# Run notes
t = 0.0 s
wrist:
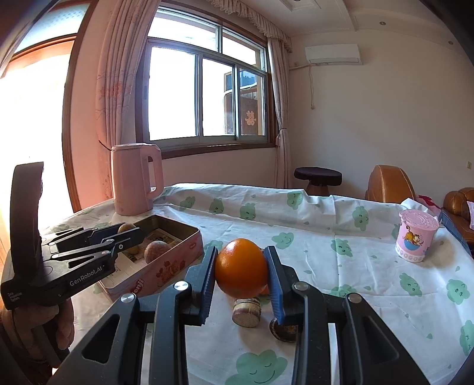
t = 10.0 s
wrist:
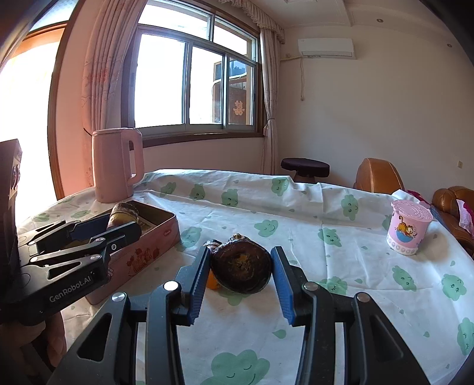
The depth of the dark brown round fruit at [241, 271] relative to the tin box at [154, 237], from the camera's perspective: closer.
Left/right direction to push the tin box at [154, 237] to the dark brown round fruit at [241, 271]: right.
